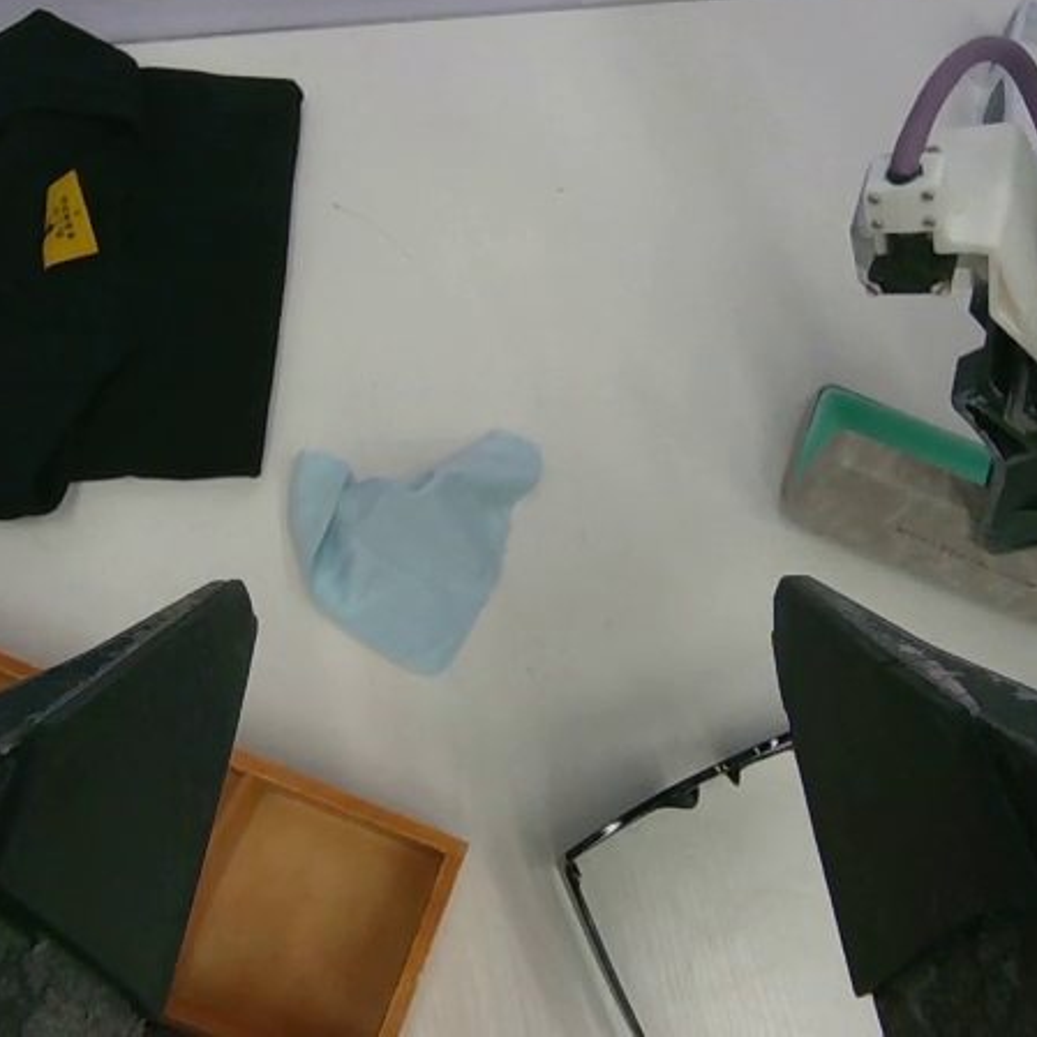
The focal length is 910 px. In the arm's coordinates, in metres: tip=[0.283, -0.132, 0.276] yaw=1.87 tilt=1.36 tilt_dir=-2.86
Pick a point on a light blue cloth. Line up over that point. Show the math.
Light blue cloth: at (398, 553)
Spot straight below the gripper: (449, 812)
Offset right in the picture ~ -0.027 m
Offset up in the picture ~ 0.111 m
Picture right, in the arm's axes = (cos(yaw), sin(yaw)) = (cos(1.87), sin(1.87)) = (-0.295, 0.956)
Picture up, in the arm's axes = (-sin(yaw), cos(yaw)) = (-0.956, -0.295)
Move = offset right * picture right + offset up * picture up = -0.027 * (-0.295, 0.956) + 0.111 * (-0.956, -0.295) = (-0.098, -0.059) m
New position = tip + move = (0.283, -0.132) + (-0.098, -0.059) = (0.185, -0.191) m
Distance to move = sqrt((-0.098)**2 + (-0.059)**2) = 0.114 m
Lined up to begin with (within 0.02 m)? 0.114 >= 0.02, so no
